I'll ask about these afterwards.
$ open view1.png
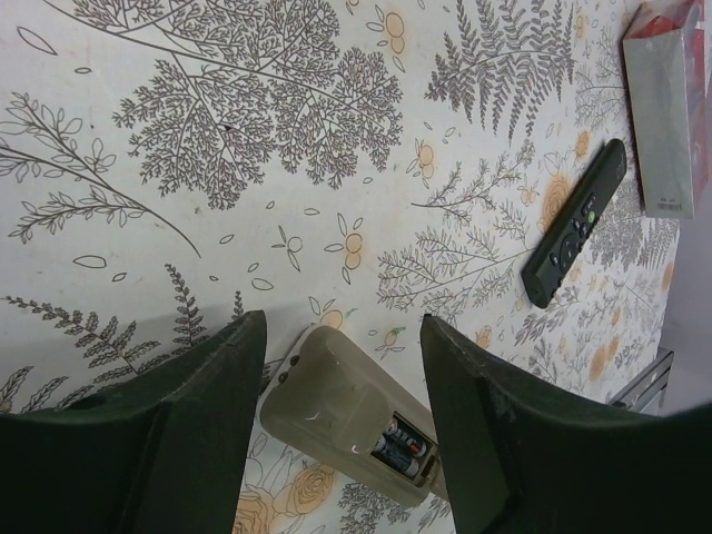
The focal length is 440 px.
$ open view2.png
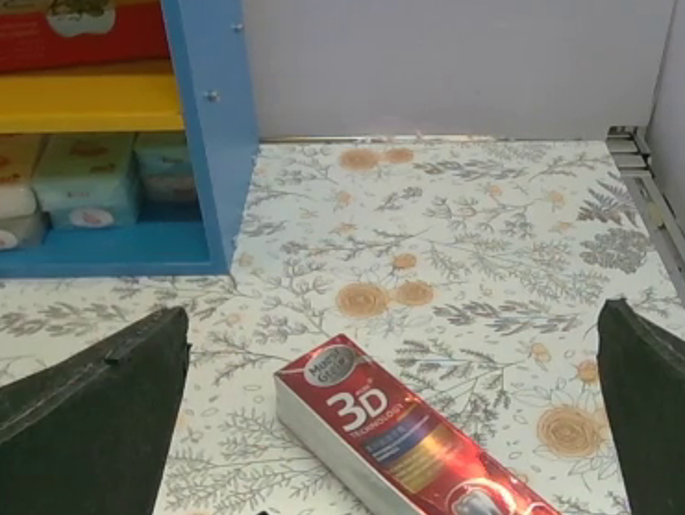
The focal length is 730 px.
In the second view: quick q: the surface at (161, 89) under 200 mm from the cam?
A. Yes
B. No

B

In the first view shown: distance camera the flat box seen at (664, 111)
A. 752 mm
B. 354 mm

B

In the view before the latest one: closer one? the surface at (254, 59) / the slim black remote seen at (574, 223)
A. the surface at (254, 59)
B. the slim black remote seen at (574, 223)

A

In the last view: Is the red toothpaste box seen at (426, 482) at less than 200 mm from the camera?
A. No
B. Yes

A

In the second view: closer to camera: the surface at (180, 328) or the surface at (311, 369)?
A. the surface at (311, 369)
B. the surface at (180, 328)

B

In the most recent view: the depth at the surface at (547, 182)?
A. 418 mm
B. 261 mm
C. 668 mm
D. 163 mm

C

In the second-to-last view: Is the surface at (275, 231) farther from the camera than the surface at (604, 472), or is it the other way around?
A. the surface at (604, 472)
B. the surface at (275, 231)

B

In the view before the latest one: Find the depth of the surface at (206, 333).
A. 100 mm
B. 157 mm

B

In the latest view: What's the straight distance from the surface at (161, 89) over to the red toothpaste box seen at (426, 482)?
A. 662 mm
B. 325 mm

B

